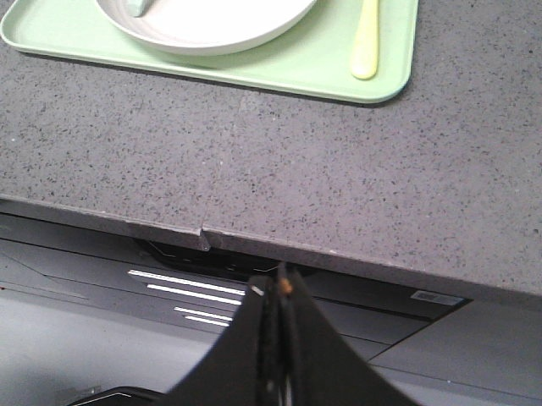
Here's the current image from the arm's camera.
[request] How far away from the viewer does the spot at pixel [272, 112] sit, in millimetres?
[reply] 345 mm or so.
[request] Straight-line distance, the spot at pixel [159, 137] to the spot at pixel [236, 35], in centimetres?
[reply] 12.2 cm or so.
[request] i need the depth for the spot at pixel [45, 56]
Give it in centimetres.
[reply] Its depth is about 38.6 cm.
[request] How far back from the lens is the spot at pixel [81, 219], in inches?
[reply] It's roughly 12.8 in from the lens.
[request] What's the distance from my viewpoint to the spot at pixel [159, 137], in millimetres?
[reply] I'd say 339 mm.
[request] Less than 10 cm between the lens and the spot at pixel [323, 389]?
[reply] yep
